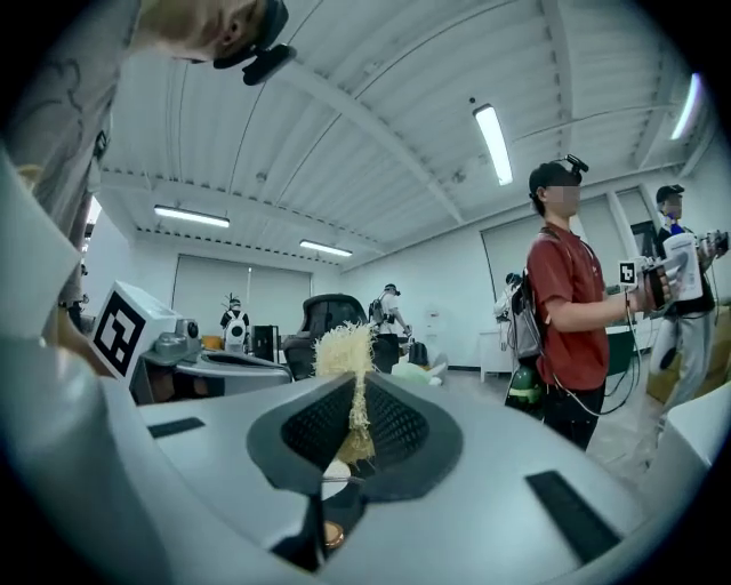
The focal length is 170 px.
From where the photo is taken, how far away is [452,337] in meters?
2.973

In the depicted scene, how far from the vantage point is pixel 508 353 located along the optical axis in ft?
6.284

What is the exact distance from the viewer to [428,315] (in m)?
3.346

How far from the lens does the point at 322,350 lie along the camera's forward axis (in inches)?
4.91

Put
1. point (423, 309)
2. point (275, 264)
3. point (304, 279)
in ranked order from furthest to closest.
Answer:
point (304, 279), point (275, 264), point (423, 309)

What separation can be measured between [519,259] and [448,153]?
2.104 meters

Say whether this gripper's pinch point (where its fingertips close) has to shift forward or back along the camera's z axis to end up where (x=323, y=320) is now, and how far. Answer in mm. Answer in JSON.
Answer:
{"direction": "forward", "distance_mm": 538}

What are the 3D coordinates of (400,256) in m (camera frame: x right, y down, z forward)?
(0.857, -0.756, 3.995)

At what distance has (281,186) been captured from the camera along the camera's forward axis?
2.028 meters

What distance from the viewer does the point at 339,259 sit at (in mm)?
4904

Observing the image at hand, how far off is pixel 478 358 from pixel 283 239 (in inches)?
179.07

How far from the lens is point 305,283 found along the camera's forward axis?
474.6cm

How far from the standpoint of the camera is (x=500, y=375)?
2121mm

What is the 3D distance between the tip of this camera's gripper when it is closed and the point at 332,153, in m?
2.220

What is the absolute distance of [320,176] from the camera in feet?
6.456

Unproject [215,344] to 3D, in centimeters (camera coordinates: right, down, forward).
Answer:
(-294.6, 111.3, 269.5)

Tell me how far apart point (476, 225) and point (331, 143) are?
2861 millimetres

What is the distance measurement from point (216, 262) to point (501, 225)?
6.005 meters

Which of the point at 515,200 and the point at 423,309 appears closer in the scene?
the point at 515,200

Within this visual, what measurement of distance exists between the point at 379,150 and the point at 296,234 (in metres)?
2.445

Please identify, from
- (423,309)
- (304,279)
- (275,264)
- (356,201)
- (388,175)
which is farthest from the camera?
(304,279)

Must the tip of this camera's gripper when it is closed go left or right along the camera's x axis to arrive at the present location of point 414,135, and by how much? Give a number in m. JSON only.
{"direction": "right", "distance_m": 0.536}

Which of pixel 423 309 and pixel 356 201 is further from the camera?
pixel 423 309

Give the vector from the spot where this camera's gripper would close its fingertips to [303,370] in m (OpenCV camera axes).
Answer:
(-0.264, 0.315, 0.595)

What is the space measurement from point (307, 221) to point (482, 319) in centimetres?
351.9

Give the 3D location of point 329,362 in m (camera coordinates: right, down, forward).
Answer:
(-0.026, 0.055, 0.120)

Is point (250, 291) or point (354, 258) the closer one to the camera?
point (250, 291)
